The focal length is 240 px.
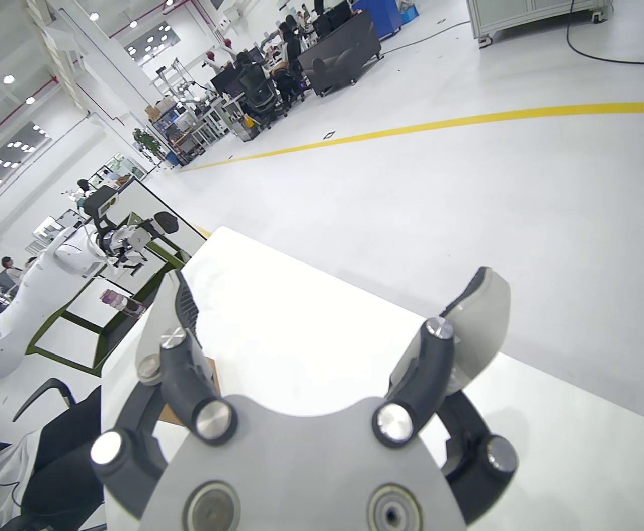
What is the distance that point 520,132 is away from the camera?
1199 mm

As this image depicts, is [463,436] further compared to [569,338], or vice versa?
[569,338]

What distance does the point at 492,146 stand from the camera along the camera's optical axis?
1.25 m

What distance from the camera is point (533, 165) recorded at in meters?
1.04

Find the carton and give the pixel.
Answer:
(214,372)

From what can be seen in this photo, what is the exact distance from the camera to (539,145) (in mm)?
1087

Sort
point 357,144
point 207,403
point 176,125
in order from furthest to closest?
point 176,125 → point 357,144 → point 207,403

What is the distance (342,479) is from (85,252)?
2.251 feet

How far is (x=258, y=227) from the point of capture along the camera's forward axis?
6.531 feet

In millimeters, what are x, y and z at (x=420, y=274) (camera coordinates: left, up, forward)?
(-444, -104, 1023)

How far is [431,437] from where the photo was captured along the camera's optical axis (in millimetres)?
218

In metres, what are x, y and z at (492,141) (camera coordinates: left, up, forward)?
(-0.965, 0.599, 1.269)

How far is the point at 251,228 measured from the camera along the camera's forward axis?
2030 millimetres

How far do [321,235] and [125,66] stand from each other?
15.054 ft

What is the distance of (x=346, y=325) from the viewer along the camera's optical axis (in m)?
0.34

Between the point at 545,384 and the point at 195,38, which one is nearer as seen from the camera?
the point at 545,384

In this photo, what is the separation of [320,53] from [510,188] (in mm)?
2599

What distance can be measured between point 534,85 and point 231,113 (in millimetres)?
3358
